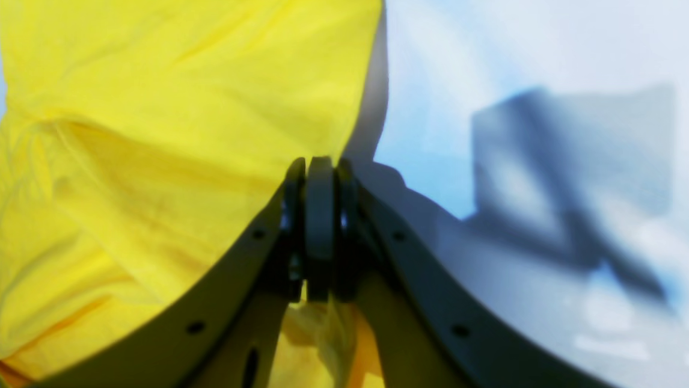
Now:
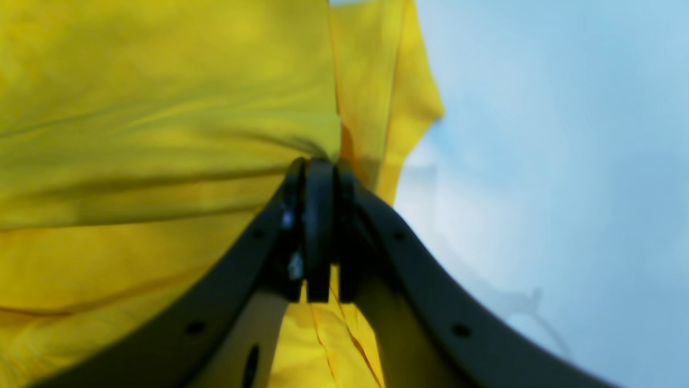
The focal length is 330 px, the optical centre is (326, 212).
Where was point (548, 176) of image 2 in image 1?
out of view
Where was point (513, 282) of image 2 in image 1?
out of view
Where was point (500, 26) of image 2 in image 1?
out of view
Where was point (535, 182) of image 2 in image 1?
out of view
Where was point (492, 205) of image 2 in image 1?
out of view
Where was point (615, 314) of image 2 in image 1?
out of view
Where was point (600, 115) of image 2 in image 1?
out of view
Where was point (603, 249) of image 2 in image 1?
out of view
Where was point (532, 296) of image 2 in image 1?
out of view
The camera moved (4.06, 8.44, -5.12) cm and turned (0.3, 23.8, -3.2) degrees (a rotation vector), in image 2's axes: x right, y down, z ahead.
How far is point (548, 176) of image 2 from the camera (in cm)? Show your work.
Same point in image 1: out of view, so can't triangulate
Depth by eye ≈ 17.8 cm
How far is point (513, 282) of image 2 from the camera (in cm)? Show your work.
Same point in image 1: out of view, so can't triangulate
Depth by eye ≈ 19.6 cm
